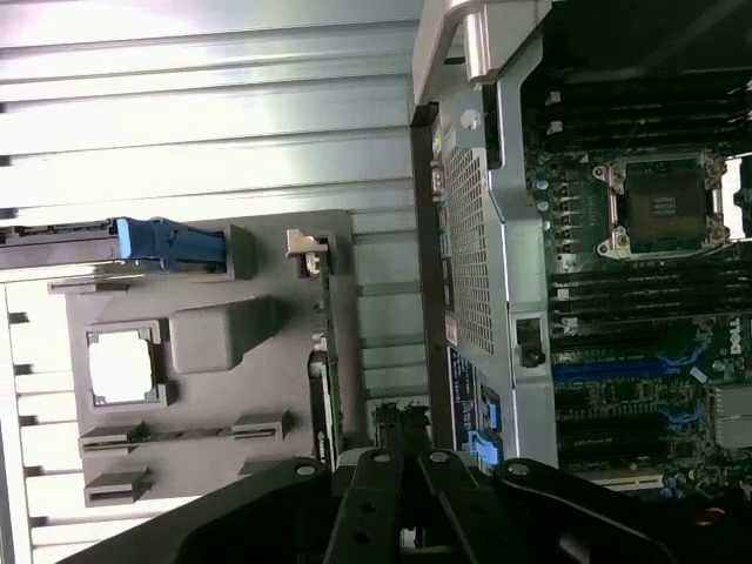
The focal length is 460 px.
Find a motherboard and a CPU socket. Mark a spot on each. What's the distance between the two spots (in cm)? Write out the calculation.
Motherboard: at (649, 273), depth ≈ 33.4 cm
CPU socket: at (664, 196), depth ≈ 33.3 cm
Gap in the image plane ≈ 5.6 cm
Depth gap = 33.4 − 33.3 = 0.1 cm
Distance = √(gap in the image plane² + depth gap²) = √(5.6² + 0.1²) = 5.6 cm
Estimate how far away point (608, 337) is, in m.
0.335
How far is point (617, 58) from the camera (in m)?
0.303
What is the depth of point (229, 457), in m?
0.348
